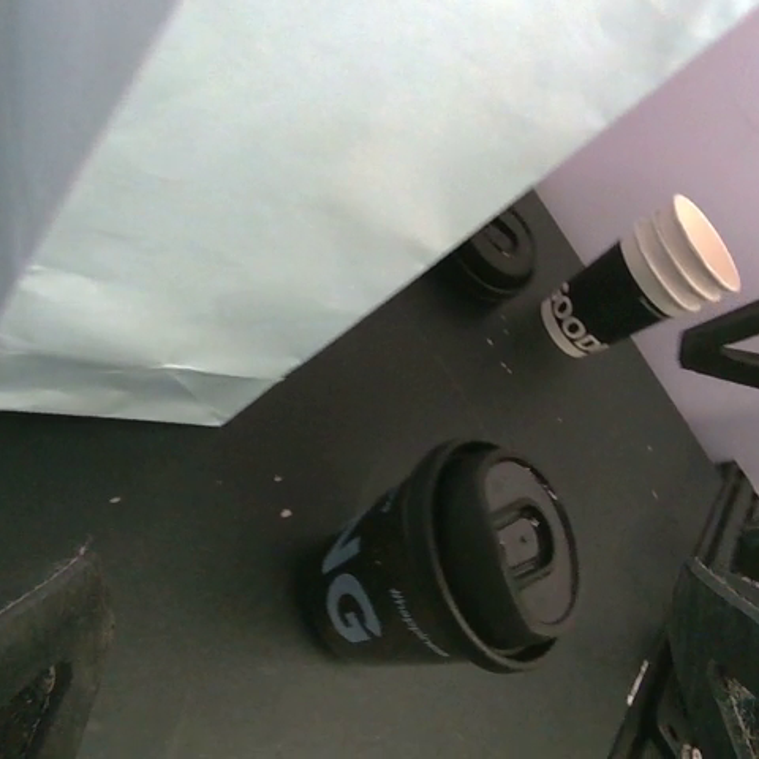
how wide the cup at pixel (457,570) is, in m? Reply in plain English.
Answer: Something like 0.103 m.
How far away does the cup at pixel (457,570) sit from the point where this was shot, in m? Reply in plain English.
Answer: Somewhere near 0.210 m.
Work out how far the black lid at pixel (503,533) is from the camera's viewpoint. In m, please. Reply in plain English.
Answer: About 0.222 m from the camera.
Say how far the black lid at pixel (503,533) is from the cup at pixel (457,570). In m, please. Reply in plain English.
Answer: Around 0.023 m, point to point.
